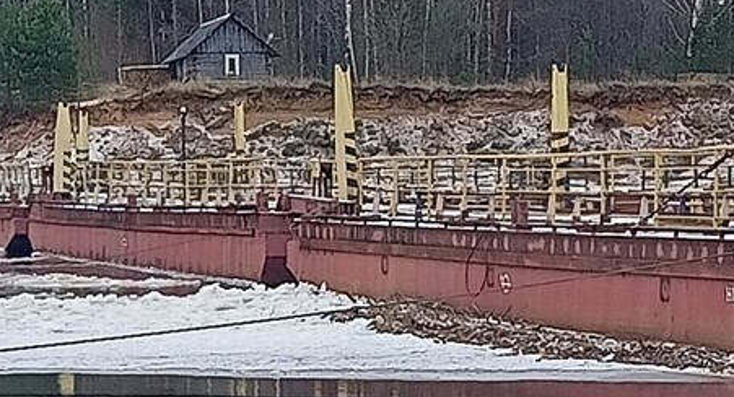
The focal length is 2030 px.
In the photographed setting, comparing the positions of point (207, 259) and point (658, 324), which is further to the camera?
point (207, 259)

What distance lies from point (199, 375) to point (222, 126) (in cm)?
5156

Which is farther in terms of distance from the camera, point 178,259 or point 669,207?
point 178,259

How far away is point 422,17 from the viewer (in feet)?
251

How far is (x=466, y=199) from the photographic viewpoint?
1208 inches

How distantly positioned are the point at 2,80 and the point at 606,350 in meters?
56.9

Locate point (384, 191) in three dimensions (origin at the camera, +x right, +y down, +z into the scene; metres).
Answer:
(0.29, -0.12, 33.40)

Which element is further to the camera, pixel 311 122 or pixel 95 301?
pixel 311 122

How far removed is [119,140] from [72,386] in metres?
52.3

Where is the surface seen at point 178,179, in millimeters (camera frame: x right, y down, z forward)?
(-4608, -454, 49488)

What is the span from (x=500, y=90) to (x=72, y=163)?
933 inches

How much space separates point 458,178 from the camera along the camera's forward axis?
1311 inches

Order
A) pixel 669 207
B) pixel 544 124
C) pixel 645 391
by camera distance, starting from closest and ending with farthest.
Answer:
pixel 645 391, pixel 669 207, pixel 544 124

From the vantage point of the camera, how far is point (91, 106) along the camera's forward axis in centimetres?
7431

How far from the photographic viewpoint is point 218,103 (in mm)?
74197

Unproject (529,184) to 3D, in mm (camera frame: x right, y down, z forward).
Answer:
(2730, -235, 34318)

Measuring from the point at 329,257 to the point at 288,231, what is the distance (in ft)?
7.75

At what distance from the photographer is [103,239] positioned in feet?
148

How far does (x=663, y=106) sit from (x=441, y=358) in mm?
43892

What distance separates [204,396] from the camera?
20.3 meters

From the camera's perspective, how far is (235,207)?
39270 millimetres

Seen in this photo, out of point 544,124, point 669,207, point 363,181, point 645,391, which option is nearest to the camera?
point 645,391

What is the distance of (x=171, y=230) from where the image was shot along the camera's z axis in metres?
40.8
